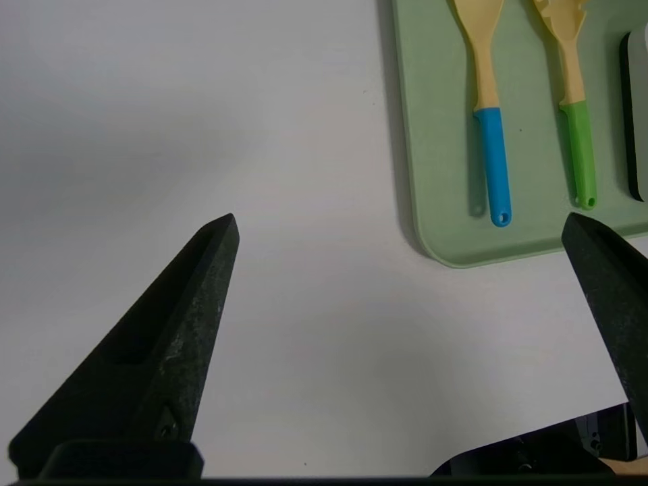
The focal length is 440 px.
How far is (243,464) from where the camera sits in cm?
28.5

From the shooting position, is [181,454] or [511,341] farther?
[511,341]

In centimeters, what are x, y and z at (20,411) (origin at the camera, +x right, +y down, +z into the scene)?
(-16.9, 9.4, 25.8)

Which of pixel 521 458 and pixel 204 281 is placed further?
pixel 521 458

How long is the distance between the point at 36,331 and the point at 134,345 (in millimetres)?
216

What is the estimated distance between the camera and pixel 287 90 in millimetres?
260

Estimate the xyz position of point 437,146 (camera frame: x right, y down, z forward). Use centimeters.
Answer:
(7.5, -6.3, 27.8)

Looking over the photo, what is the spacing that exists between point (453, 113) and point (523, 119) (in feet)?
0.176

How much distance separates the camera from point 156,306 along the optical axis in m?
0.088

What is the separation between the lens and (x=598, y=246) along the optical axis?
0.097 m

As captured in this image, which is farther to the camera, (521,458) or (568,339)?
(521,458)

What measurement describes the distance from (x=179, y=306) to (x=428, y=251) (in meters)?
0.211

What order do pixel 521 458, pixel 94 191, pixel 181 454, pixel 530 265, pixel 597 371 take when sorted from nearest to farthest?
pixel 181 454 → pixel 94 191 → pixel 530 265 → pixel 597 371 → pixel 521 458

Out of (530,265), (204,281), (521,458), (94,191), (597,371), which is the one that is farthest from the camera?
(521,458)

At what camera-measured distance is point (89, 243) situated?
253 millimetres

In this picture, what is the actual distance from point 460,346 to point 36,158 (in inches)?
11.10

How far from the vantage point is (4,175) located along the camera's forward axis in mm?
242

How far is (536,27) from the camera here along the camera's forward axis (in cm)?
28.0

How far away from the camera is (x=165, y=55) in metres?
0.246

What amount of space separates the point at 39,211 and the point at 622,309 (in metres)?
0.270

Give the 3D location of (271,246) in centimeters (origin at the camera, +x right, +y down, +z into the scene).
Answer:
(-3.1, 0.2, 27.0)

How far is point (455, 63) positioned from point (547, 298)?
7.11 inches

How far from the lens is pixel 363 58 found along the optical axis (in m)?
0.265
